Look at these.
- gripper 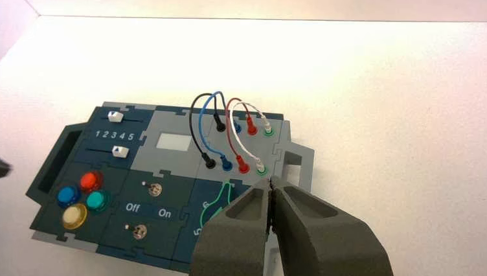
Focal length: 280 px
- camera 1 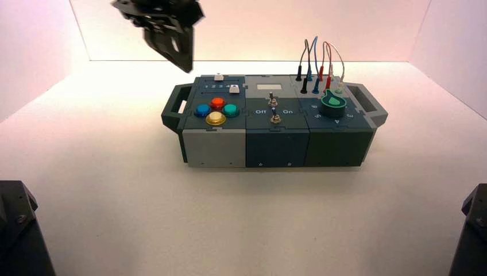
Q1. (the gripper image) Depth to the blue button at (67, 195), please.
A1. 37.4 cm.

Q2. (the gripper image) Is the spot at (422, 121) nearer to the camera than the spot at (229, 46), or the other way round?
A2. The spot at (422, 121).

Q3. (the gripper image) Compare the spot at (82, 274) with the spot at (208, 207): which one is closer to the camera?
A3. The spot at (208, 207).

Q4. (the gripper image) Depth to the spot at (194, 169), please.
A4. 36.7 cm.

